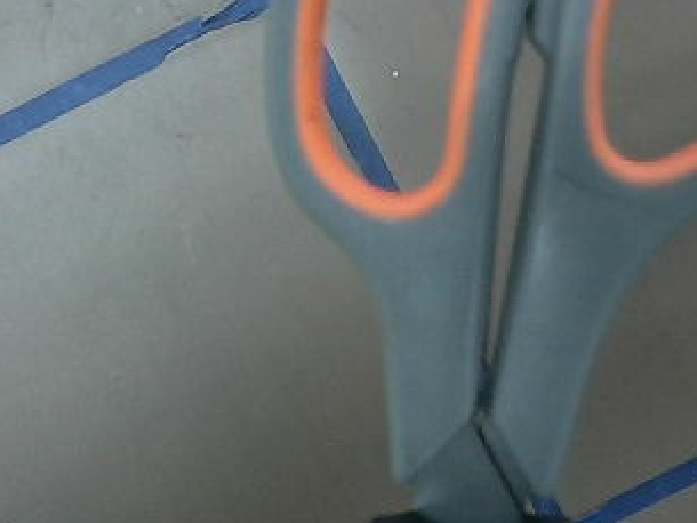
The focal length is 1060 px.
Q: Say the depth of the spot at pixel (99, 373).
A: 16.2 inches
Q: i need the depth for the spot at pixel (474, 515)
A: 5.9 inches
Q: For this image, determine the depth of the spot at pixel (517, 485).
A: 5.9 inches
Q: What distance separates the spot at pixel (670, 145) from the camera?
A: 15.4 inches
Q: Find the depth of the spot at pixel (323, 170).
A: 5.8 inches
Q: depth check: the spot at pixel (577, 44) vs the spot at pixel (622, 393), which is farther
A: the spot at pixel (622, 393)
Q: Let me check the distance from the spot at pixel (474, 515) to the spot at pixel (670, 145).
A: 10.8 inches
